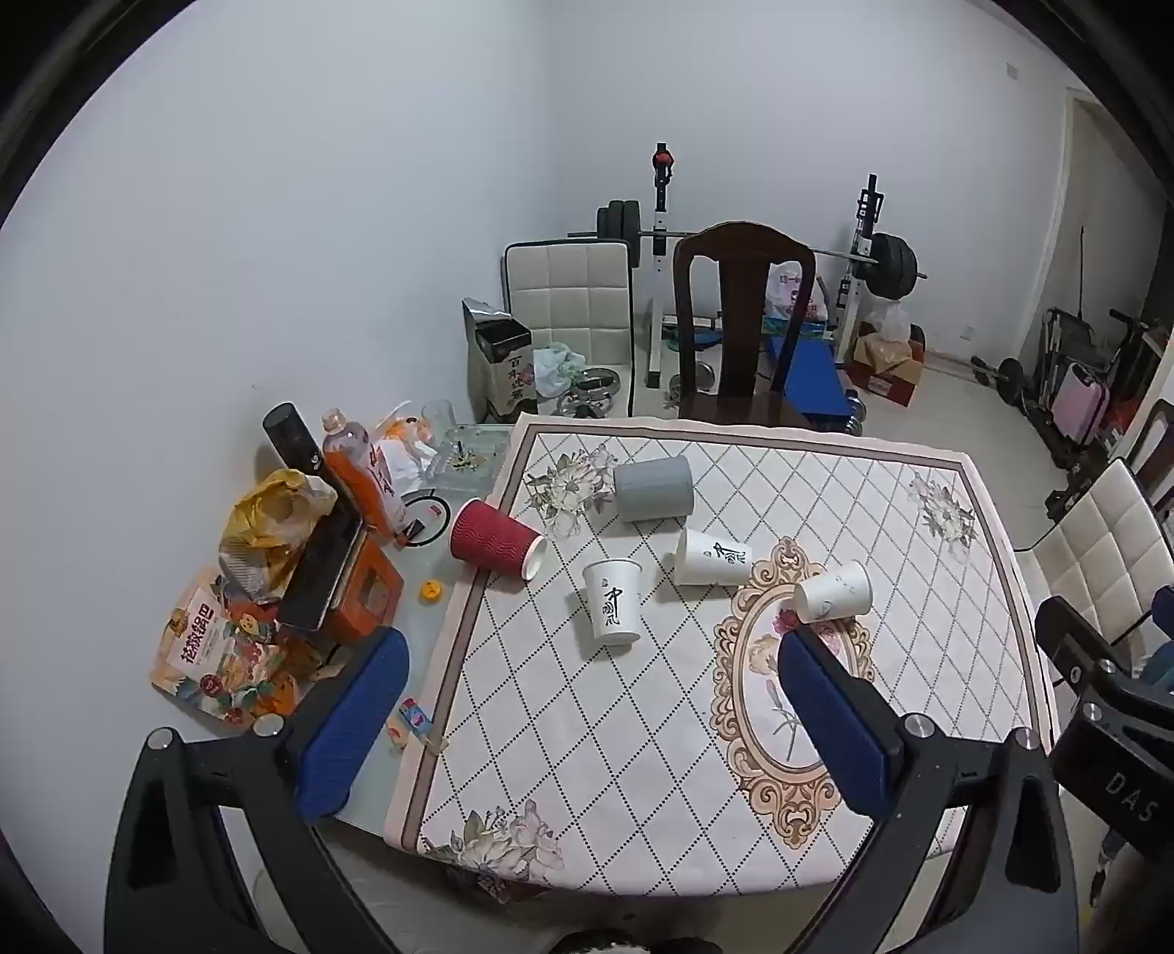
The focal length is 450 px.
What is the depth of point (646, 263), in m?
2.046
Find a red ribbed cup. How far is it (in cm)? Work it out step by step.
Pixel: (496, 541)
Edges: (485, 569), (509, 516)
Span in pixels = sqrt((509 - 485)**2 + (569 - 516)**2) = 58 px
Real span ~ 7.7 cm
Distance = focal length * real span / span in pixels = 450 * 7.7 / 58 = 59.7 cm
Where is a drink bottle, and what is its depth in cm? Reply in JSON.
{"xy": [364, 470], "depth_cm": 57.1}
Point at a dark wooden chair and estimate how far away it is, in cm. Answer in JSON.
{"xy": [742, 323], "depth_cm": 123.3}
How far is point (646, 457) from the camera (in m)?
0.748
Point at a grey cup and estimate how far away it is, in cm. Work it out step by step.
Pixel: (654, 489)
Edges: (615, 493), (693, 484)
Span in pixels = sqrt((693 - 615)**2 + (493 - 484)**2) = 79 px
Real span ~ 10.8 cm
Distance = focal length * real span / span in pixels = 450 * 10.8 / 79 = 61.5 cm
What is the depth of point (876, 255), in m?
1.603
